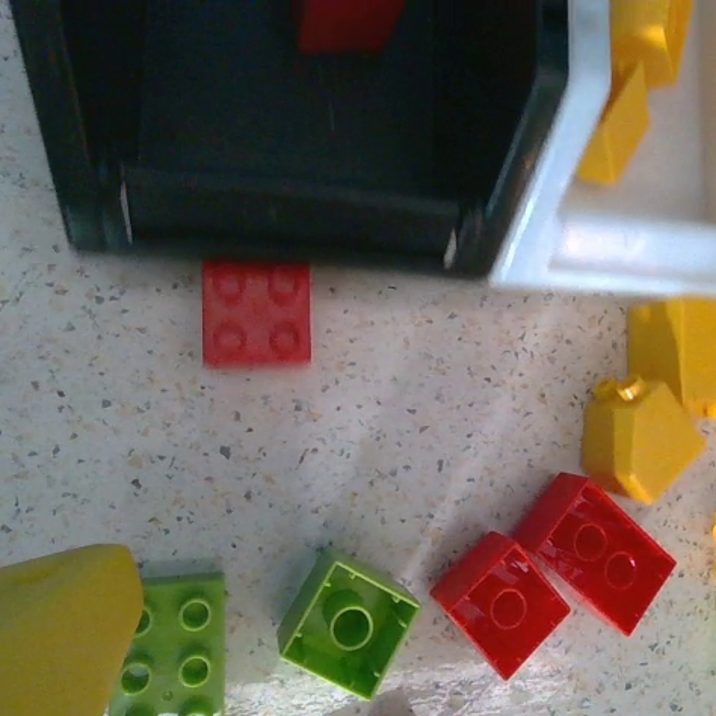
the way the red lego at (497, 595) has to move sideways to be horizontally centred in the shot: left.
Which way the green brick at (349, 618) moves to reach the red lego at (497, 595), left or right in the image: right.
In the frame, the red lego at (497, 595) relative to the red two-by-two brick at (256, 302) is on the right.
